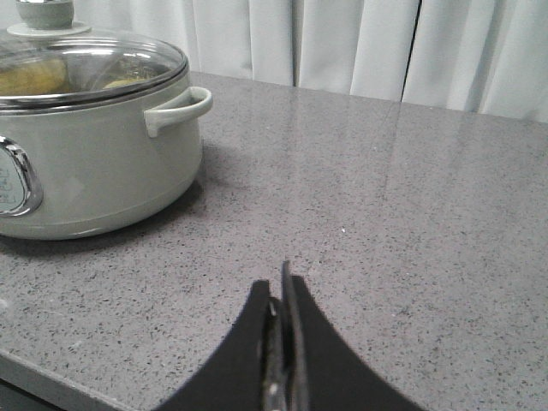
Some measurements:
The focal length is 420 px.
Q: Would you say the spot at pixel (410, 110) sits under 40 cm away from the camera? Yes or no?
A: no
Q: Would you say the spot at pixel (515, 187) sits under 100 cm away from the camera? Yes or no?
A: yes
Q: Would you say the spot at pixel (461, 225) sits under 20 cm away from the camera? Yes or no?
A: no
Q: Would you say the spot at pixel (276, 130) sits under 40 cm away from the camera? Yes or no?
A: no
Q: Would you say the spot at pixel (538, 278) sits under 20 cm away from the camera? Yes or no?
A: no
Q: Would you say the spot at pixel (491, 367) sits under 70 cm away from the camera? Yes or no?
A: yes
